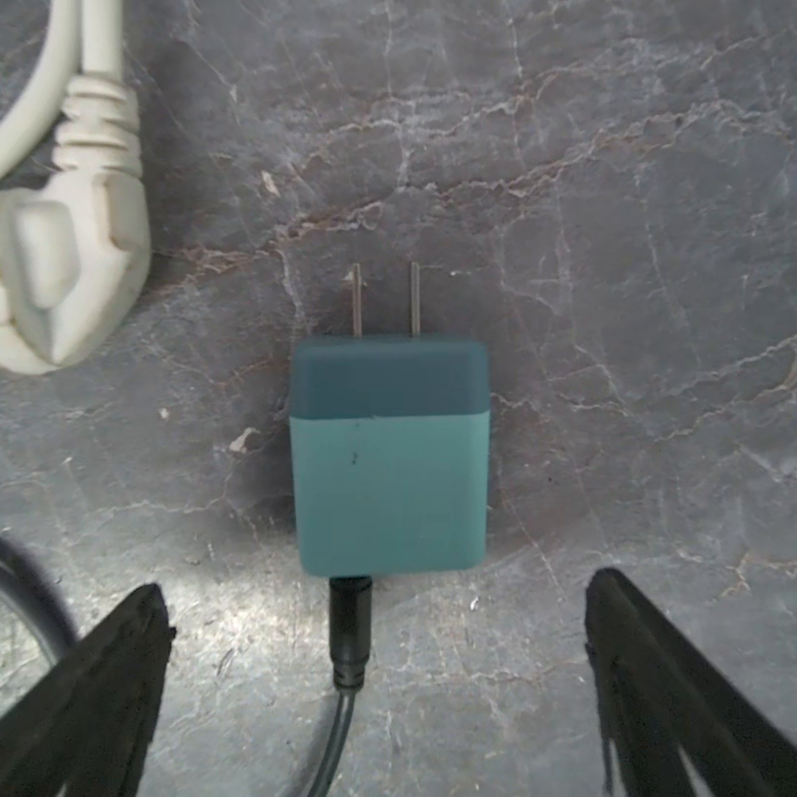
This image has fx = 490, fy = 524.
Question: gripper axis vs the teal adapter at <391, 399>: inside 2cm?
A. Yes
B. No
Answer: B. No

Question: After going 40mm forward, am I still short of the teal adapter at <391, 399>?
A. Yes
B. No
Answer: B. No

